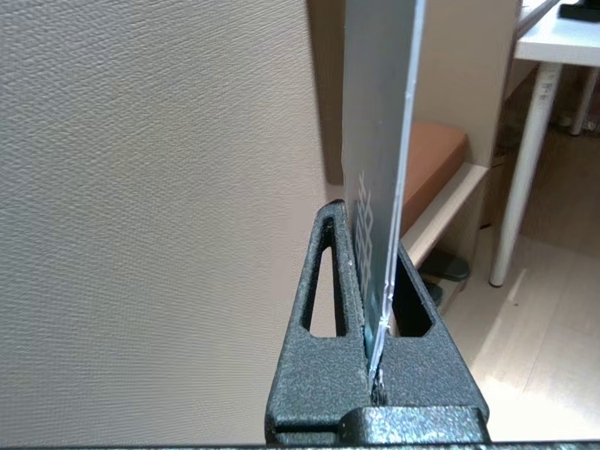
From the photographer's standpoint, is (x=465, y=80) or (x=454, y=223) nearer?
(x=465, y=80)

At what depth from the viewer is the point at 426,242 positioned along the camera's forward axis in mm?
838

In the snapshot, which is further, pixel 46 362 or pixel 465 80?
pixel 465 80

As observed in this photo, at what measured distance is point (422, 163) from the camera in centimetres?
90.7

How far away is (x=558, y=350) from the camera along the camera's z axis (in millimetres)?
1074

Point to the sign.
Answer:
[377, 125]

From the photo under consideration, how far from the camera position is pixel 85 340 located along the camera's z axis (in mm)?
160

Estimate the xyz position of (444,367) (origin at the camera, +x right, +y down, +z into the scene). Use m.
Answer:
(0.028, 0.028, 0.079)

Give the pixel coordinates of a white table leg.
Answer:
(520,156)

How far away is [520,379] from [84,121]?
1.182m

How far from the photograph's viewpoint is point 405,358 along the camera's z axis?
82 mm

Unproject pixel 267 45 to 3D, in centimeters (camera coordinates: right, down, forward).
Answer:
(-1.4, -7.8, 17.9)

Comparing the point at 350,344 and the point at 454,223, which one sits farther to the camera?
the point at 454,223

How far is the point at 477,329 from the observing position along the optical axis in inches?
45.53

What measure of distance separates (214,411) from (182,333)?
0.245ft

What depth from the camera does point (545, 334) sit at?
1114 mm

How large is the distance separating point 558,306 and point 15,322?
135.6cm

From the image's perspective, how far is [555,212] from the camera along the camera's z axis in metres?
1.445

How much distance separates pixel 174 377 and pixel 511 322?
1.183 m
